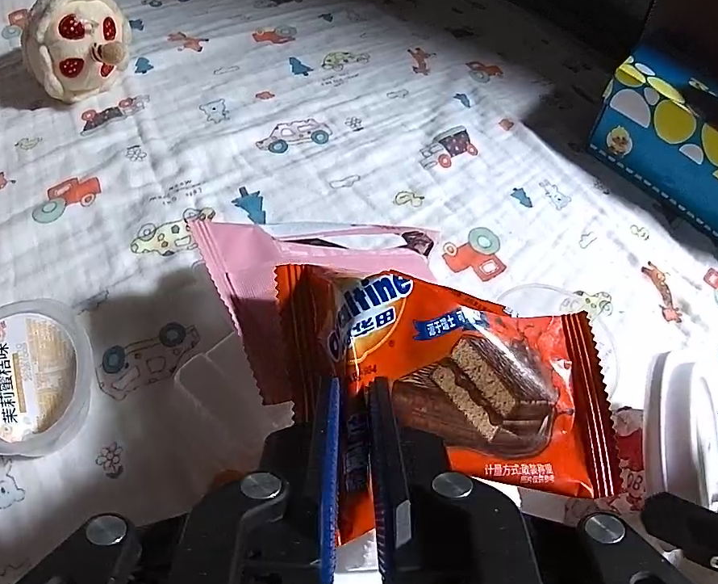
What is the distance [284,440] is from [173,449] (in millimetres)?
120

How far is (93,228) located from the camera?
24.6 centimetres

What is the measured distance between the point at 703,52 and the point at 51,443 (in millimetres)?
597

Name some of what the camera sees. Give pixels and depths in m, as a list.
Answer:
- orange snack wrapper (451, 371): 0.133 m

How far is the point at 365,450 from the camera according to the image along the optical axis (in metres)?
0.111

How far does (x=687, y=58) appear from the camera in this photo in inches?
14.64

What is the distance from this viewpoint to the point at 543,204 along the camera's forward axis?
1.052ft

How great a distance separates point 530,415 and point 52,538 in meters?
0.183

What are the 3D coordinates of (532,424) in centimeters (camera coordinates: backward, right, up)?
(-13.2, 4.9, -3.8)

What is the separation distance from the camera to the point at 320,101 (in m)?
0.348

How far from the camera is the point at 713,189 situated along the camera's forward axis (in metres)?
0.306

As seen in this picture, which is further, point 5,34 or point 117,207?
point 5,34

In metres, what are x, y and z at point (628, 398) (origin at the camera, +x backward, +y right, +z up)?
(-0.239, 0.146, -0.059)

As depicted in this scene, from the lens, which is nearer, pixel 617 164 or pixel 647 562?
pixel 647 562

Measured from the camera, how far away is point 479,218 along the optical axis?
30.2 centimetres

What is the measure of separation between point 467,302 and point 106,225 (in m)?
0.207

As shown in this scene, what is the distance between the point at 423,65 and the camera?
1.351 ft

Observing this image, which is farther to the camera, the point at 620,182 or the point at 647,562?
the point at 620,182
